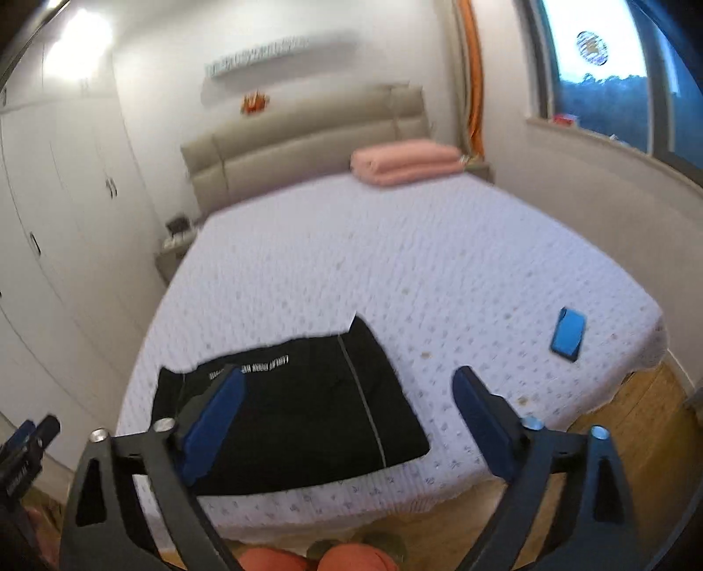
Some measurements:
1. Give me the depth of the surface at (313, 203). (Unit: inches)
approximately 58.3 inches
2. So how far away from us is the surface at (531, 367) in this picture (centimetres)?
approximately 45.6 centimetres
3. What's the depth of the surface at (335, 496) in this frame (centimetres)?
approximately 34.6 centimetres
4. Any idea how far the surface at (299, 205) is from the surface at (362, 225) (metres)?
approximately 0.566 metres
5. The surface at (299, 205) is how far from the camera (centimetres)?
approximately 149.6 centimetres
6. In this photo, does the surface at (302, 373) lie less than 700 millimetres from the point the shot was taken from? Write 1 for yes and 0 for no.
1
